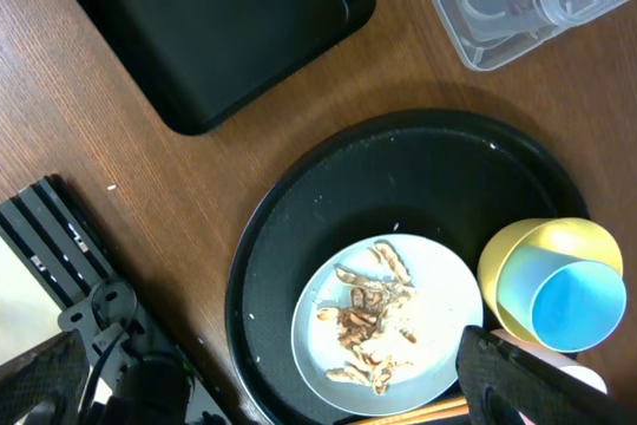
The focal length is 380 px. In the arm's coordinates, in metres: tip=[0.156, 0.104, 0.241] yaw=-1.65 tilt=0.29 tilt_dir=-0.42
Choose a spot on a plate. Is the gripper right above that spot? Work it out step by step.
Plate: at (440, 294)
Where the gripper would land: (247, 199)
Offset right in the image ≈ 0.190 m
Offset up in the image ≈ -0.095 m
Image right, in the arm's axes = (cos(yaw), sin(yaw)) = (cos(-1.65), sin(-1.65)) = (-0.079, -0.997)
Image up, in the arm's axes = (-sin(yaw), cos(yaw)) = (0.997, -0.079)
Move = offset right × image right + offset up × image up = 0.190 × (-0.079, -0.997) + (-0.095) × (0.997, -0.079) = (-0.110, -0.182) m
New position = tip + move = (0.156, 0.104) + (-0.110, -0.182) = (0.046, -0.078) m
Length of the move = √((-0.110)² + (-0.182)²) = 0.213 m
Lined up (within 0.02 m)? 0.213 ≥ 0.02, so no
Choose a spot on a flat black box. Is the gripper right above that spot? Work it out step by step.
Flat black box: at (228, 47)
Where the gripper would land: (247, 199)
Offset right in the image ≈ -0.016 m
Offset up in the image ≈ 0.128 m
Image right, in the arm's axes = (cos(yaw), sin(yaw)) = (cos(-1.65), sin(-1.65)) = (-0.079, -0.997)
Image up, in the arm's axes = (-sin(yaw), cos(yaw)) = (0.997, -0.079)
Move = offset right × image right + offset up × image up = -0.016 × (-0.079, -0.997) + 0.128 × (0.997, -0.079) = (0.129, 0.006) m
New position = tip + move = (0.156, 0.104) + (0.129, 0.006) = (0.285, 0.110) m
Length of the move = √(0.129² + 0.006²) = 0.129 m
Lined up (within 0.02 m)? 0.129 ≥ 0.02, so no
